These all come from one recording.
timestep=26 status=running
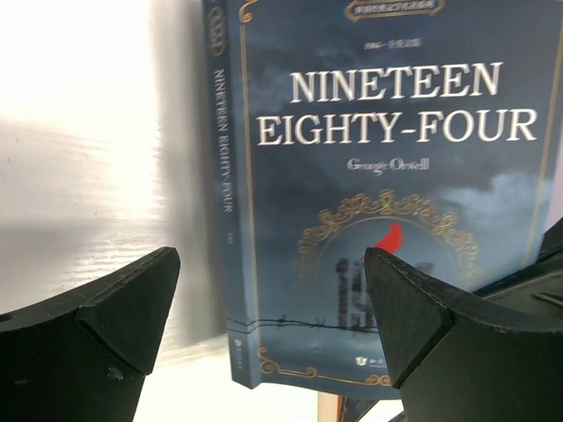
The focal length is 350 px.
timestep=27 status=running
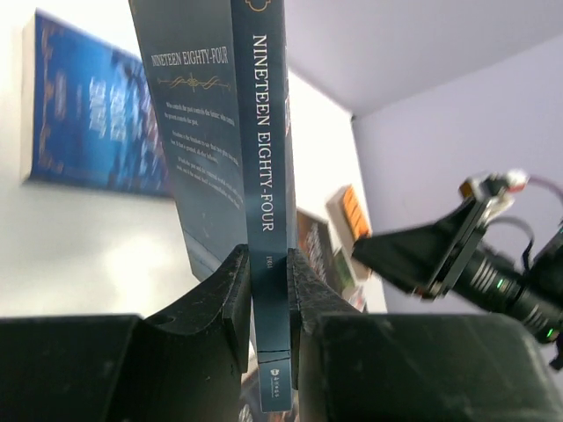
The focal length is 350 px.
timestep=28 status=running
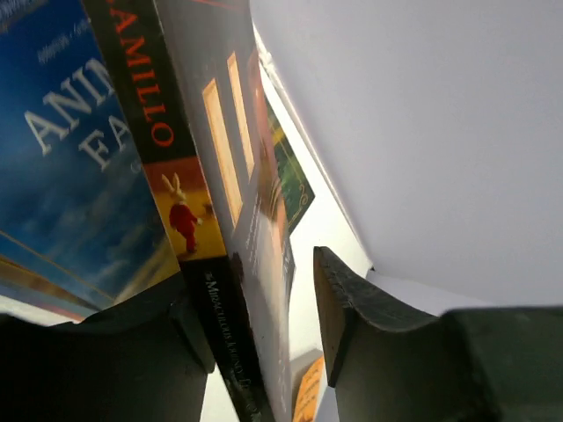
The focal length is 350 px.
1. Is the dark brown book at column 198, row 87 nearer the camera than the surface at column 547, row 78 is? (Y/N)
Y
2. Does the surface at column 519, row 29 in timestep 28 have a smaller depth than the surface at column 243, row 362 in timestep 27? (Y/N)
N
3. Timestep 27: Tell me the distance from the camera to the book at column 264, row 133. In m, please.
0.110
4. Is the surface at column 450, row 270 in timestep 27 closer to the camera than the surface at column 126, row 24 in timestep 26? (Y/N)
N
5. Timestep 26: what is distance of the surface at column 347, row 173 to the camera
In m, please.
0.156
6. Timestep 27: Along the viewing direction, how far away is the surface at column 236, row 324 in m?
0.084
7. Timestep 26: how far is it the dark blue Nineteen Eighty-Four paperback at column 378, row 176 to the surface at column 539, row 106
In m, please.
0.070
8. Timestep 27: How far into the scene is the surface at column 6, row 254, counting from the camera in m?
0.253
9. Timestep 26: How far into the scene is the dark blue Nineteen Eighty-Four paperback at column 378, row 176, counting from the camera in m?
0.155
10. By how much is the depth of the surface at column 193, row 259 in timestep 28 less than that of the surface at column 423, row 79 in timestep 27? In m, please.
0.699
